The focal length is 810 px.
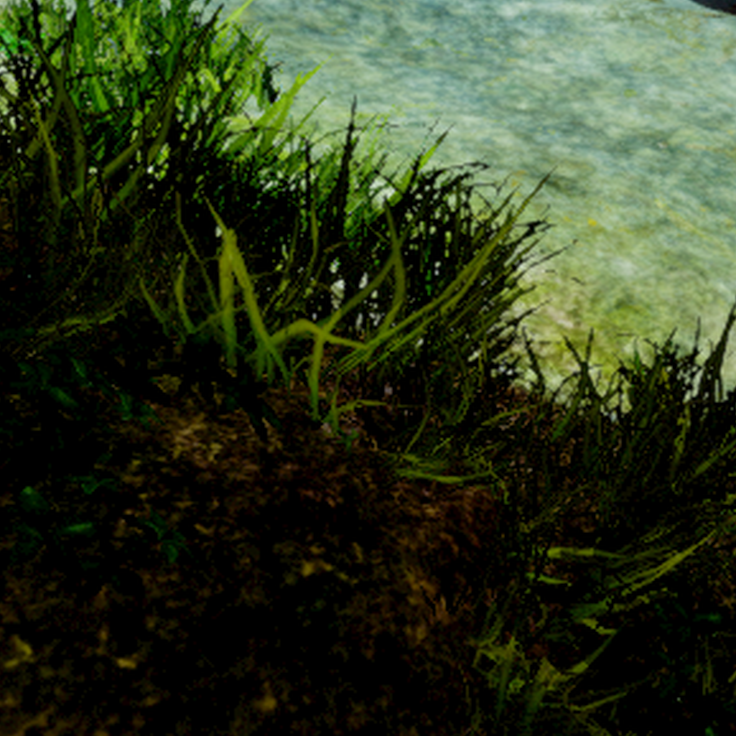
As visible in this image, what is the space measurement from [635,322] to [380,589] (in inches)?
55.9

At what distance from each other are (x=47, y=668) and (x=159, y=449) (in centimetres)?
37

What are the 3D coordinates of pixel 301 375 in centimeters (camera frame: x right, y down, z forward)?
(-11, 0, 150)

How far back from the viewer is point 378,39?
14.6 feet

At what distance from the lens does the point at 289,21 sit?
4443mm

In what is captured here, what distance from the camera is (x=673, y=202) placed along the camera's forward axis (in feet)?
9.70

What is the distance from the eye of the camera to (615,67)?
14.0 feet

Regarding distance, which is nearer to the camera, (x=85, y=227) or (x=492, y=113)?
(x=85, y=227)

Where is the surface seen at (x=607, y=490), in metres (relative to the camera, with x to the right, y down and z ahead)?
(0.37, 0.18, 1.27)

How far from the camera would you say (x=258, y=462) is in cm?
134

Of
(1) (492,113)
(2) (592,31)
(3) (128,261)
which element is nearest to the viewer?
(3) (128,261)

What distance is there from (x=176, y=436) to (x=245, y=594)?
0.99 feet

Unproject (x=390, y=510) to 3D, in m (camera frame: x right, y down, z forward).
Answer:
(0.04, 0.22, 1.35)

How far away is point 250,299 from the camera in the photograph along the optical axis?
4.14 ft

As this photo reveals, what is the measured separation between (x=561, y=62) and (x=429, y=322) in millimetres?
3384

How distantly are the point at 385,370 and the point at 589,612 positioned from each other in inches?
22.3

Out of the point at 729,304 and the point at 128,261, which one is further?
the point at 729,304

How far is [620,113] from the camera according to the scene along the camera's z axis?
369 cm

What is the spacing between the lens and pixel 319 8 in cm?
460

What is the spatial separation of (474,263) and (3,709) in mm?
879

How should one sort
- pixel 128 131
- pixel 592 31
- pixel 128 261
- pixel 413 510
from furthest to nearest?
pixel 592 31 > pixel 128 131 > pixel 413 510 > pixel 128 261

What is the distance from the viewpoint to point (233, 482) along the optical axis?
4.21 feet
